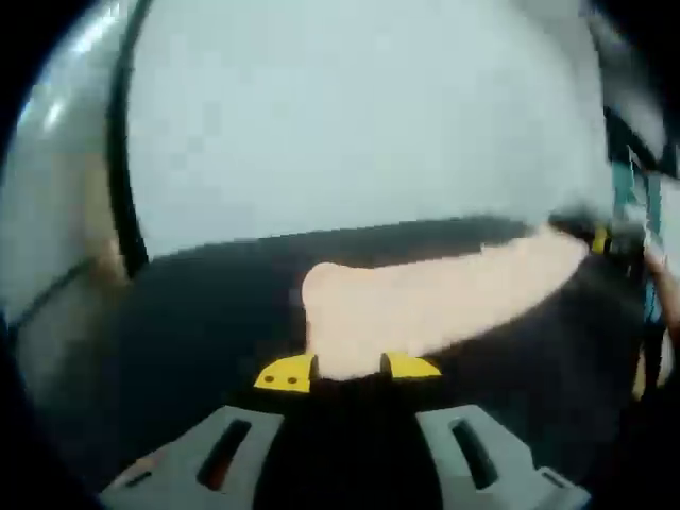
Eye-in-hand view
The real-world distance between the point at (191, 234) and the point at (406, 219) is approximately 62.8 cm.
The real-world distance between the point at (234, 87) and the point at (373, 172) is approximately 44.9 cm.
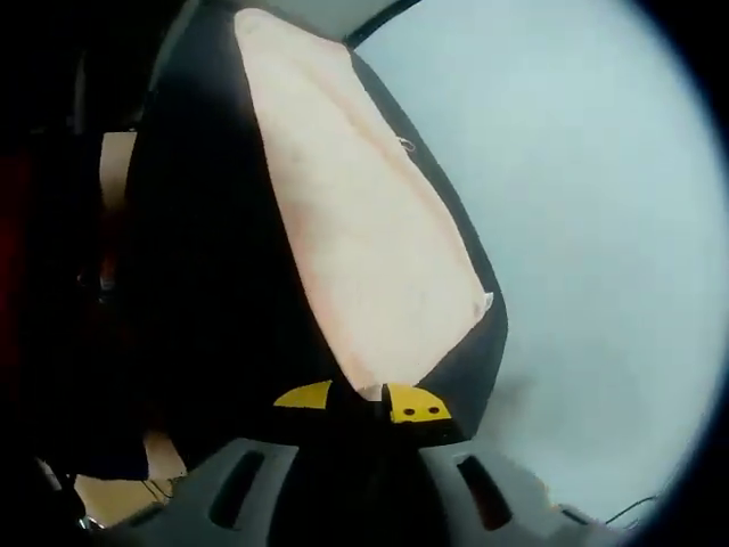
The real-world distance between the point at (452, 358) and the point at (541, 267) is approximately 47.6 cm.
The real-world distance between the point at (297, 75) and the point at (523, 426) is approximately 105.2 cm.
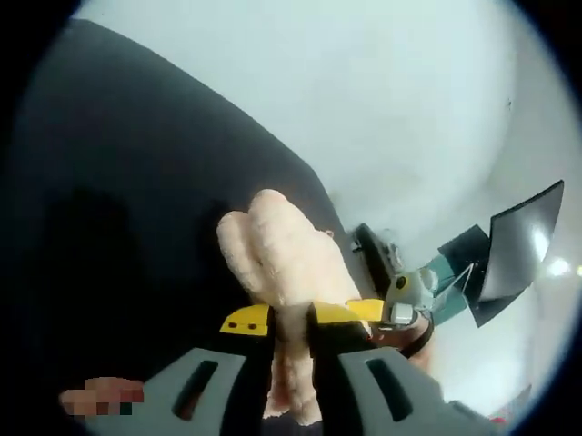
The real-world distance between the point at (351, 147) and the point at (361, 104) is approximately 19.1 cm.
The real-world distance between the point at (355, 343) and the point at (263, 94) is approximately 62.5 cm.
